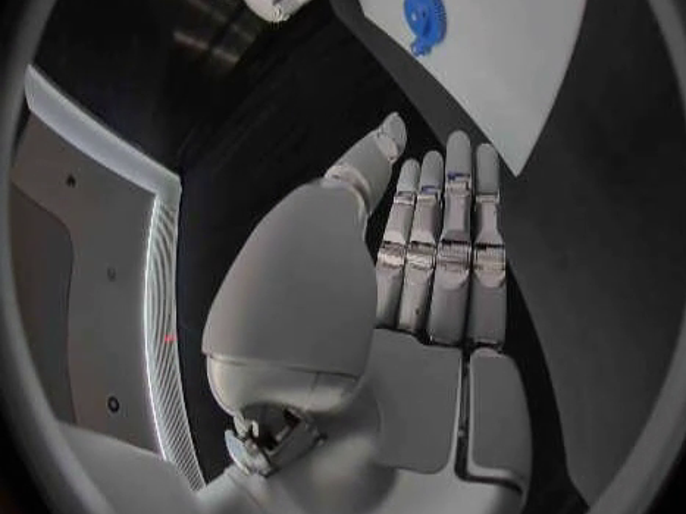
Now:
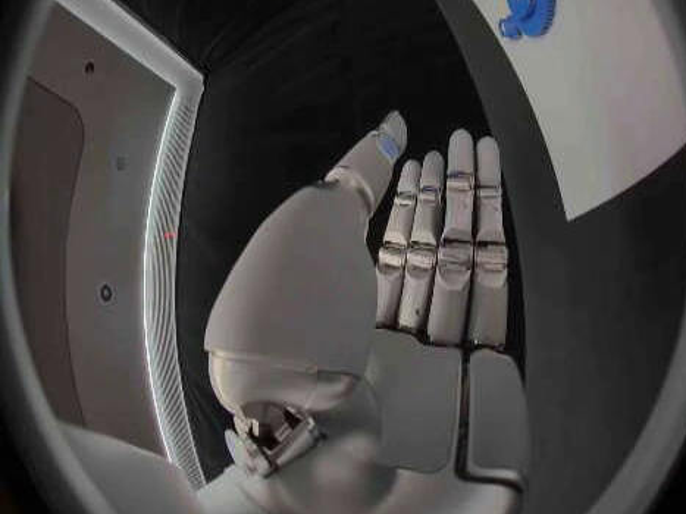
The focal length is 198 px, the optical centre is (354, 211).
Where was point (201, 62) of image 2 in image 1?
[176, 164]
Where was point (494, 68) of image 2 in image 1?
[423, 86]
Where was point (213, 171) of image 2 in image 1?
[202, 265]
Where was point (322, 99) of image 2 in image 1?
[292, 171]
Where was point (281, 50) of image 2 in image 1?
[247, 136]
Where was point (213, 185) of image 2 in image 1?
[205, 280]
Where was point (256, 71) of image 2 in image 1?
[228, 161]
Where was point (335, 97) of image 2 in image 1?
[303, 166]
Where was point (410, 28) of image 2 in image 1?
[358, 81]
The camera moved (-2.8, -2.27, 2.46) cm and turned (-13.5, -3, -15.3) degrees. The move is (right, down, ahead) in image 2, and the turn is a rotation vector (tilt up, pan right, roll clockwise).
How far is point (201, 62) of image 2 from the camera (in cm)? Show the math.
Match in image 1: (176, 164)
Lens distortion: too large to triangulate
Depth ≈ 111.3 cm
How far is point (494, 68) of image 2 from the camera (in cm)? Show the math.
Match in image 1: (423, 86)
Lens distortion: too large to triangulate
Depth ≈ 22.1 cm
